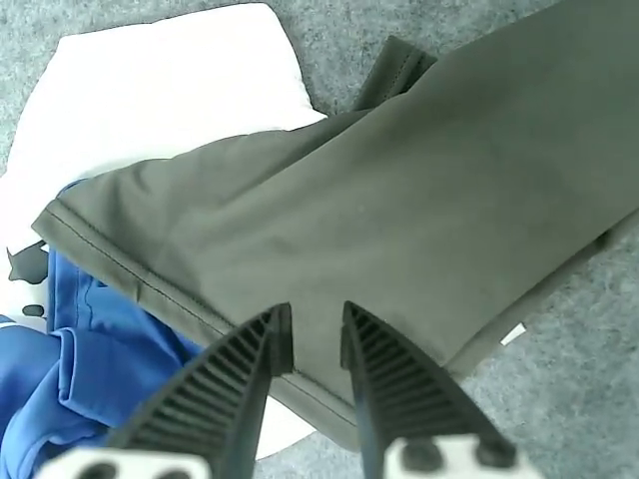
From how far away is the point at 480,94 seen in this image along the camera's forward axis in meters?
0.210

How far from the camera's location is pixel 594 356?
9.00 inches

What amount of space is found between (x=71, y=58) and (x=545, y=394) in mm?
300

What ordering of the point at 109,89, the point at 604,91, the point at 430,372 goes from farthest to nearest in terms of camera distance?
the point at 109,89
the point at 604,91
the point at 430,372

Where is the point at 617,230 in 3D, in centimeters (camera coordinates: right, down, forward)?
(14.3, -0.5, 21.5)

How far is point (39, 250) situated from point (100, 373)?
0.081m

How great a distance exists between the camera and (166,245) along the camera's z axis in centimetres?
23.1

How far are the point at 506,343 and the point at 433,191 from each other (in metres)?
0.090

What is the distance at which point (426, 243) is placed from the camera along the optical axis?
0.219 meters

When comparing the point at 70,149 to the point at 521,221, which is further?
the point at 70,149

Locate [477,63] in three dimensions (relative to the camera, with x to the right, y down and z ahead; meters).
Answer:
(0.074, -0.082, 0.209)

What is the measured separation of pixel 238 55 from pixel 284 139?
0.044 m

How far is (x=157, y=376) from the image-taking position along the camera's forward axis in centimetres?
23.2

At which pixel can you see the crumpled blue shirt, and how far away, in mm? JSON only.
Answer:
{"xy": [70, 390], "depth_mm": 189}

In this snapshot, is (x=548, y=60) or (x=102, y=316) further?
(x=102, y=316)

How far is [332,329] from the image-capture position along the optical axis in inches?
9.15

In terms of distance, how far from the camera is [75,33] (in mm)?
239

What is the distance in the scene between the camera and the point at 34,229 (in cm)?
23.0
